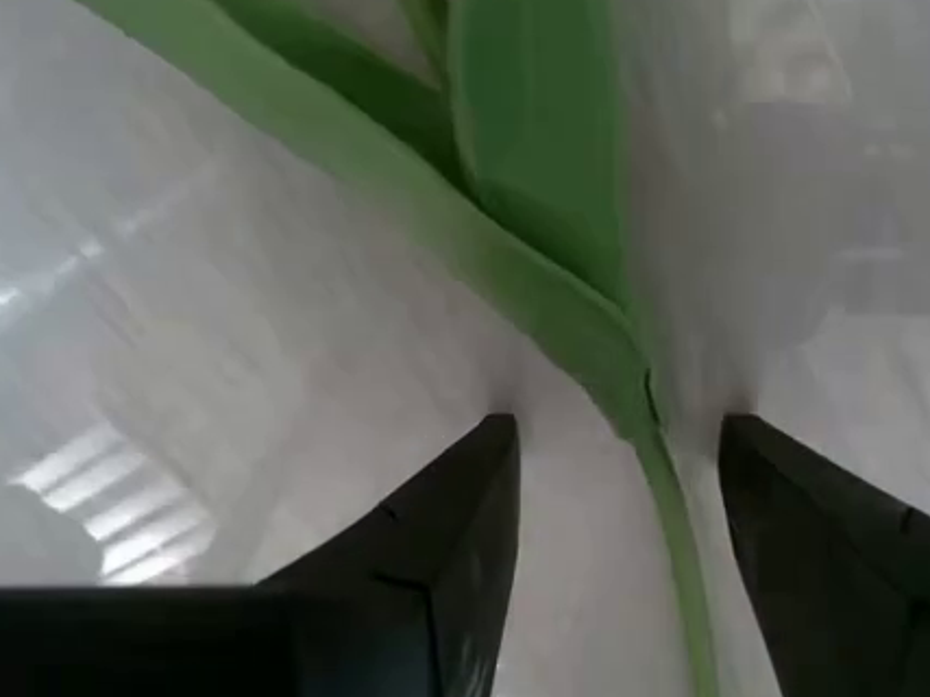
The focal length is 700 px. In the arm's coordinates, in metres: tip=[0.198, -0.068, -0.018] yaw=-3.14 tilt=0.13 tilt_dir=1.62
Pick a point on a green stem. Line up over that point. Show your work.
Green stem: at (674, 526)
Spot straight below the gripper: (628, 450)
Error right in the image: about 0.006 m
Error up in the image: about -0.009 m
Image right, in the arm's axes = (cos(yaw), sin(yaw)) = (cos(-3.14), sin(-3.14)) = (-1.000, -0.002)
Image up, in the arm's axes = (-sin(yaw), cos(yaw)) = (0.002, -1.000)
Move = error right * image right + error up * image up = 0.006 * (-1.000, -0.002) + (-0.009) * (0.002, -1.000) = (-0.006, 0.009) m
Target = tip + move = (0.198, -0.068) + (-0.006, 0.009) = (0.192, -0.059) m
Distance to move = sqrt((-0.006)^2 + 0.009^2) = 0.011 m
Lined up before moving (within 0.02 m)? 0.011 < 0.02, so yes
